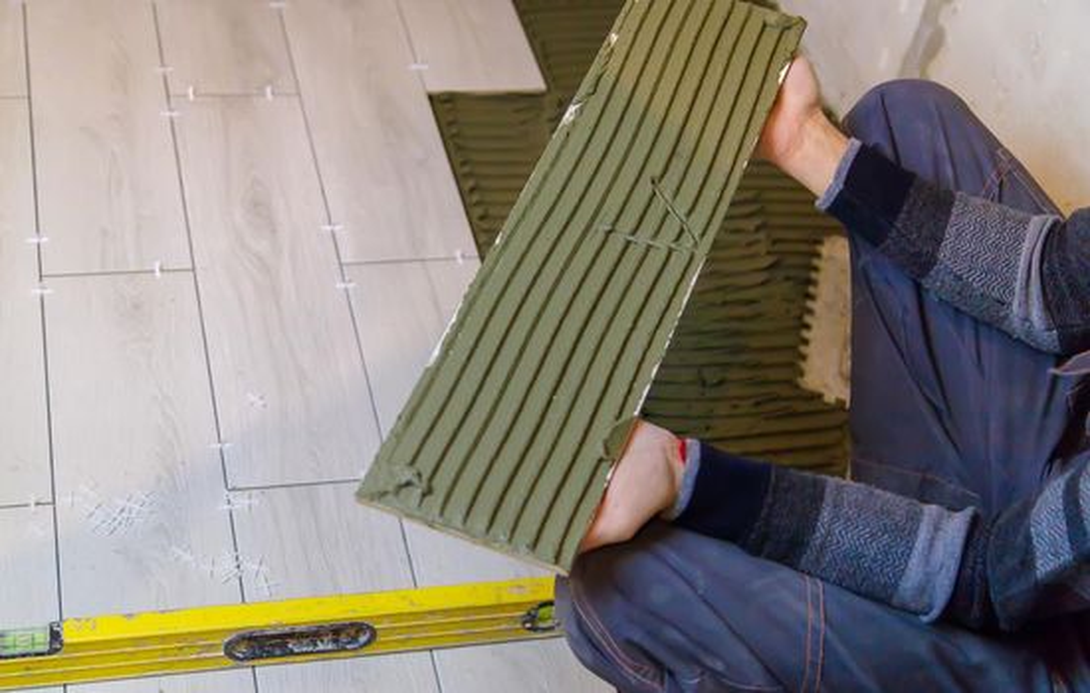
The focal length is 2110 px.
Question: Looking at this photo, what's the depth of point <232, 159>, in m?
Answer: 2.38 metres.

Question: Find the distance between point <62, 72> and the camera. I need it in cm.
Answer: 243 centimetres.

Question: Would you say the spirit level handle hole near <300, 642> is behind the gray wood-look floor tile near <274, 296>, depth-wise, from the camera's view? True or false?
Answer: False.

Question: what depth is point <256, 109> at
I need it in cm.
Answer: 245 centimetres.

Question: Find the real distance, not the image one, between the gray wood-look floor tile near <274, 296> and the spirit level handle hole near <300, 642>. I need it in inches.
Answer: 18 inches.

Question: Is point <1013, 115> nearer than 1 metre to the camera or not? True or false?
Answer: False.

